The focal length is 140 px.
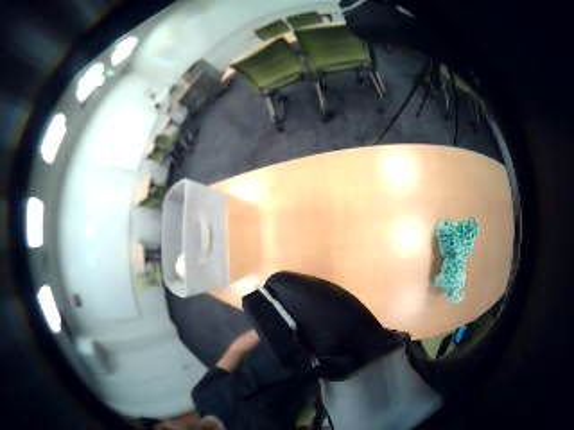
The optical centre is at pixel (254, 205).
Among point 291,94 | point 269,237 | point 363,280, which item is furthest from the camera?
point 291,94

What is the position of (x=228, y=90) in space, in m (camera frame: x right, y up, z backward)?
(-0.487, 2.129, -2.053)

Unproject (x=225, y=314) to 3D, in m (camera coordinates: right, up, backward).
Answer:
(-0.338, -1.224, -1.284)

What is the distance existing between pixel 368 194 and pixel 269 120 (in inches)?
55.70

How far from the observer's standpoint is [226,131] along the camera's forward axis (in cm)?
174.9

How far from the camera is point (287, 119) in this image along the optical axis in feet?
3.99

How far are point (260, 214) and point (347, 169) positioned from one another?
25.7 centimetres

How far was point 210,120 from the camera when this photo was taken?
2095 millimetres

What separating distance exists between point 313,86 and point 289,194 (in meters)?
1.52

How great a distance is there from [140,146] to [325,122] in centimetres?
314.8

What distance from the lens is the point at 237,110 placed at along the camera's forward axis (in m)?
1.73

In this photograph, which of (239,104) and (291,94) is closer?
(291,94)

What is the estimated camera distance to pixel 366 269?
0.23 m

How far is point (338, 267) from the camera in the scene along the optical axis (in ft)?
0.87

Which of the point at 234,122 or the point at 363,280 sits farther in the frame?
the point at 234,122

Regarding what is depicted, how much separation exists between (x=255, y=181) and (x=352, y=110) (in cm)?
115.5

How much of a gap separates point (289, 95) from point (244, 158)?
34.68 inches

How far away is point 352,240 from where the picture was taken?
0.26 m

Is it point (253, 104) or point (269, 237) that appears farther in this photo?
point (253, 104)

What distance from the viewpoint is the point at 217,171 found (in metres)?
1.67

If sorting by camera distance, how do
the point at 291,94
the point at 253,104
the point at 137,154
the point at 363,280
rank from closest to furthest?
the point at 363,280 → the point at 291,94 → the point at 253,104 → the point at 137,154

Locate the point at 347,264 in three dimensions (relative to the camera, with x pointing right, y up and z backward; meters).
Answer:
(0.202, -0.129, -0.257)

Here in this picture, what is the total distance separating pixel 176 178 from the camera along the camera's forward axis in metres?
2.37
